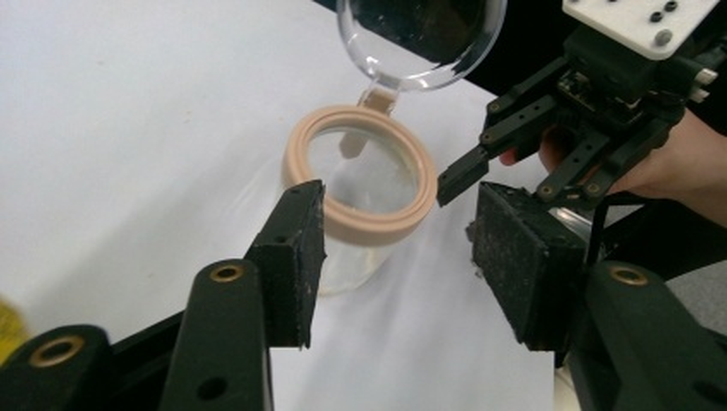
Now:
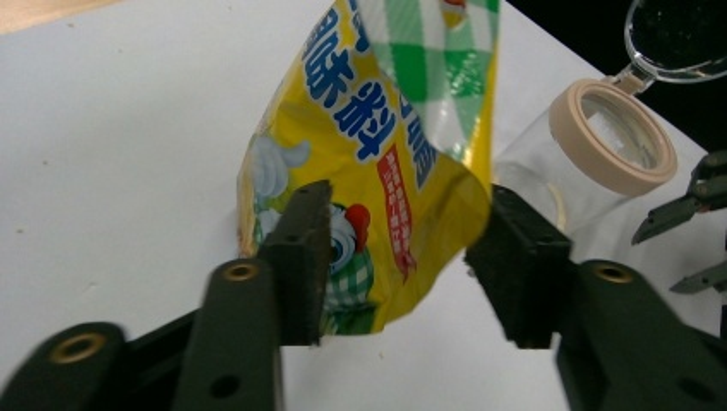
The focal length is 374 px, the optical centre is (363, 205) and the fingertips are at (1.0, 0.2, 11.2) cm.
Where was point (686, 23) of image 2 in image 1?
[412, 23]
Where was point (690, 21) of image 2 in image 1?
[414, 20]
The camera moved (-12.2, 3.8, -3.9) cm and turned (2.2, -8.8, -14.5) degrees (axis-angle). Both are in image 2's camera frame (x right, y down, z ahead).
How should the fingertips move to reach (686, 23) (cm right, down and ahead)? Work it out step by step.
Match in image 1: (412, 23)
Lens distortion: small
Corrected for the turn = (412, 23) rotated by (-2.2, 8.8, 14.5) degrees = (514, 59)
Parallax in x = 514 − 686 = -172 px
Pixels from centre = 514 − 363 = 151 px
Depth = (focal length × move right − pixels from centre × move ahead) ÷ parallax = (374 × (-12.2) − 151 × (-3.9)) ÷ (-172) = (-4562.8 − (-588.9)) ÷ (-172) = -3973.9 ÷ (-172) = 23.1 cm
Right of the camera ≈ 20.2 cm
Down from the camera ≈ -11.4 cm
Offset = (right, down, depth) − fingertips = (20.2, -11.4, 23.1) − (1.0, 0.2, 11.2) = (19.2, -11.6, 11.9) cm
Would closing now pinch that exact spot? no
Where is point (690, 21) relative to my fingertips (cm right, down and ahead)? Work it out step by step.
Match in image 1: (414, 20)
Lens distortion: small
Corrected for the turn = (414, 20) rotated by (-2.2, 8.8, 14.5) degrees = (517, 56)
Parallax in x = 517 − 690 = -173 px
Pixels from centre = 517 − 363 = 154 px
Depth = (focal length × move right − pixels from centre × move ahead) ÷ parallax = (374 × (-12.2) − 154 × (-3.9)) ÷ (-173) = (-4562.8 − (-600.6)) ÷ (-173) = -3962.2 ÷ (-173) = 22.9 cm
Right of the camera ≈ 20.2 cm
Down from the camera ≈ -11.4 cm
Offset = (right, down, depth) − fingertips = (20.2, -11.4, 22.9) − (1.0, 0.2, 11.2) = (19.2, -11.6, 11.7) cm
Would closing now pinch that exact spot? no
